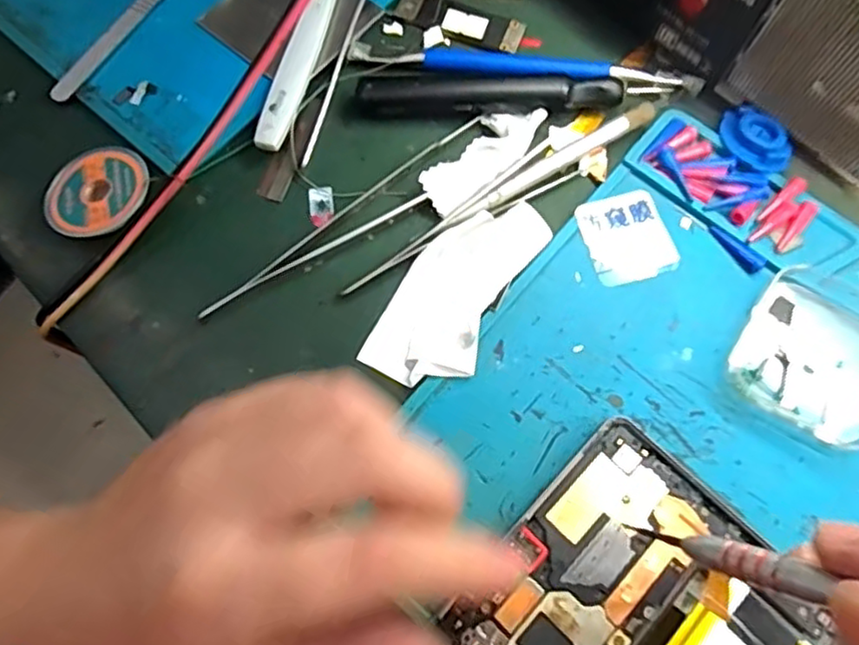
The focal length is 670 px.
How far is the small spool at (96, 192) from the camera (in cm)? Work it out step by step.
Edges: (44, 192), (148, 192)
True size ≈ 4.5 cm
Size in the image = 148 − 44 = 104 px
Distance from the camera = focal length × true size ÷ size in the image = 670 × 4.5 ÷ 104 = 29.0 cm
